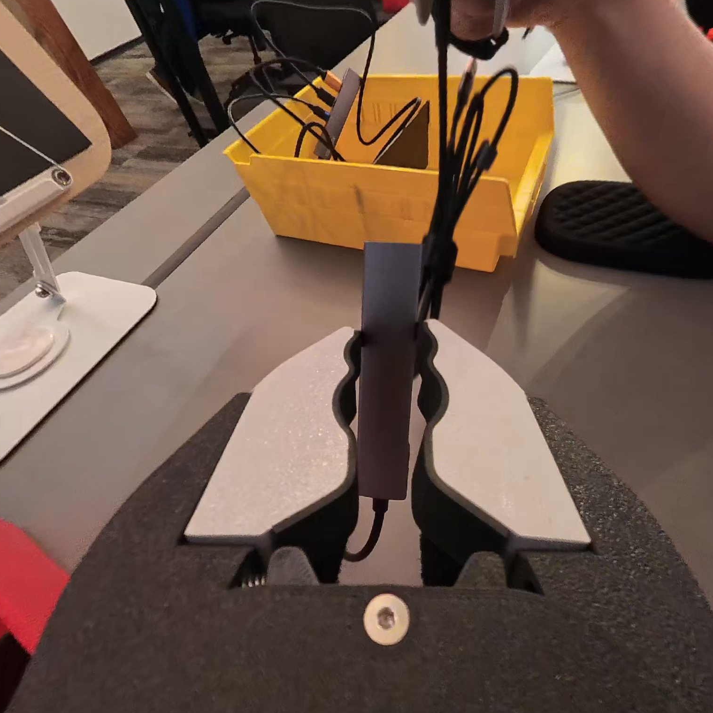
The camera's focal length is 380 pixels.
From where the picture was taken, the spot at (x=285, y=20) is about 1143 millimetres away.
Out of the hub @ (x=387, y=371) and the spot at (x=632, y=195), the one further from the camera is the spot at (x=632, y=195).
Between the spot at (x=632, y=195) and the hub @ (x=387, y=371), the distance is 391 millimetres.
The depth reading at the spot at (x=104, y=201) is 2242 millimetres.
